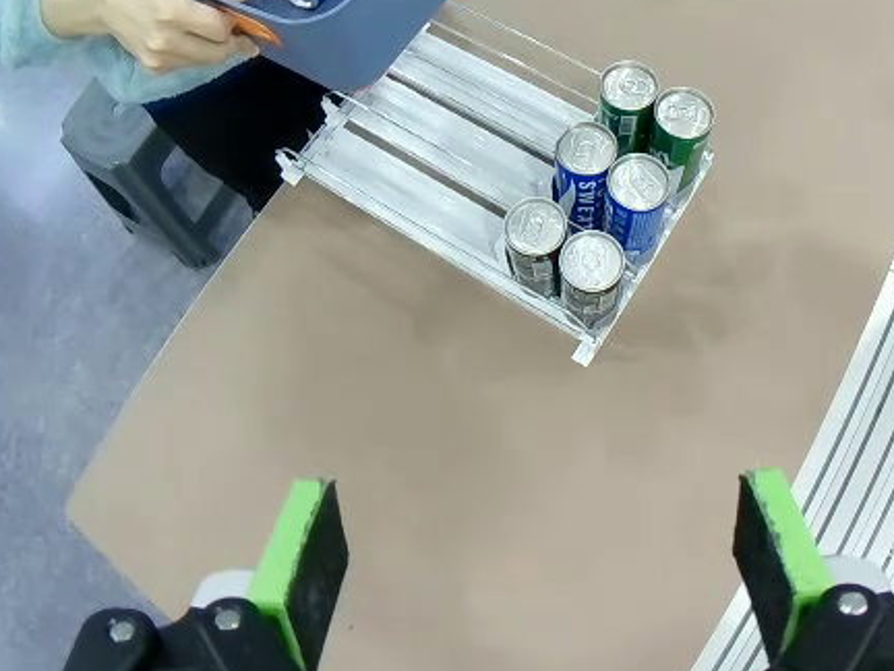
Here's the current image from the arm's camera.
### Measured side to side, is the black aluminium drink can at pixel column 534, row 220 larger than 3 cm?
Yes.

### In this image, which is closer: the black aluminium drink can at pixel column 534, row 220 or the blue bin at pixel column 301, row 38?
The blue bin.

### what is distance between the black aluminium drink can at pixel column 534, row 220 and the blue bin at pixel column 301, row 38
234 mm.

